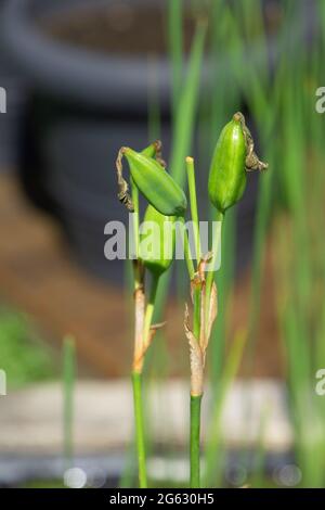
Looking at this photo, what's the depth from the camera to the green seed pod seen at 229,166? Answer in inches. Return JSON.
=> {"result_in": 26.9}
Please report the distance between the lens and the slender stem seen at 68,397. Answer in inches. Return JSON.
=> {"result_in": 36.2}
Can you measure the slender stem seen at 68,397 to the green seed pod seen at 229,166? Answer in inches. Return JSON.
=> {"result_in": 10.7}
